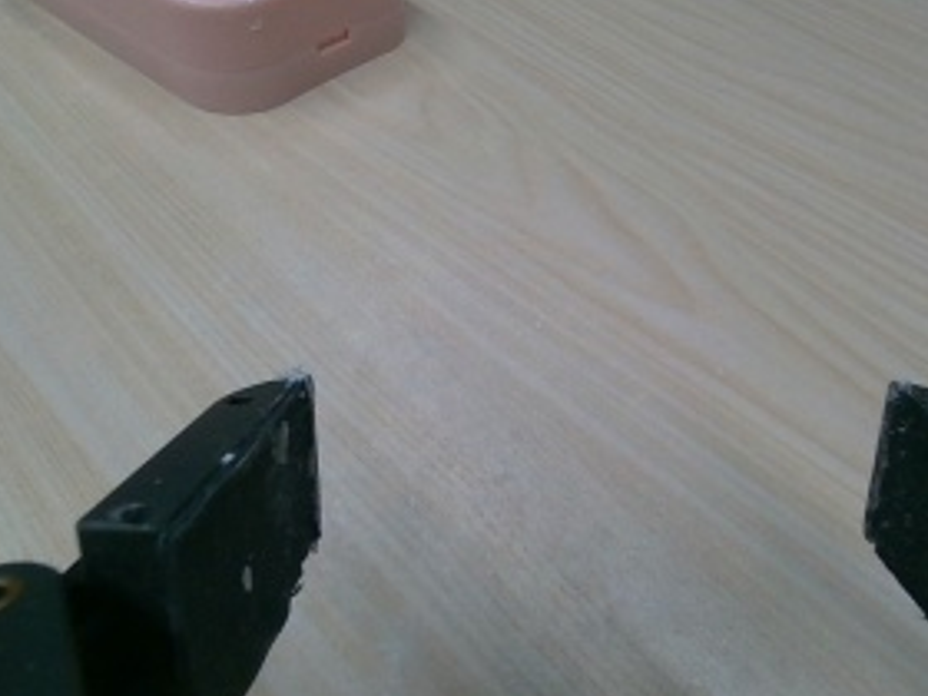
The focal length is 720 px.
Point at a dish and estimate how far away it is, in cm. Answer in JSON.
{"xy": [220, 21], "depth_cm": 20.2}
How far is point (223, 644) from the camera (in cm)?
7.0
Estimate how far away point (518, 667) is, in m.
0.131
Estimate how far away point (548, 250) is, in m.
0.198
